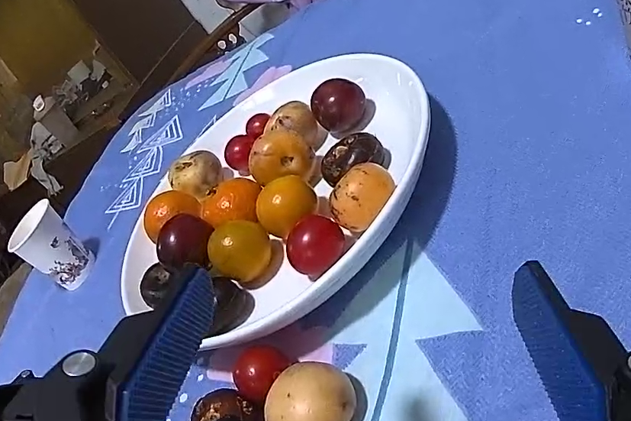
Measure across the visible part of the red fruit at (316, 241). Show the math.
Actual size ≈ 3.2 cm
Endpoints: (292, 266), (335, 223)
Size in the image = √((335 − 292)² + (266 − 223)²) = 61 px
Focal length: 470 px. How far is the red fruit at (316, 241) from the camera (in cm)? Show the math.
Distance = focal length × actual size / size in the image = 470 × 3.2 / 61 = 24.7 cm
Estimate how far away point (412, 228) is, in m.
0.257
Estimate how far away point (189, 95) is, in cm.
63.8
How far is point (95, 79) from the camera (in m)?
1.530
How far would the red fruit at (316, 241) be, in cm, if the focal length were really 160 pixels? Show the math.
Distance = focal length × actual size / size in the image = 160 × 3.2 / 61 = 8.4 cm
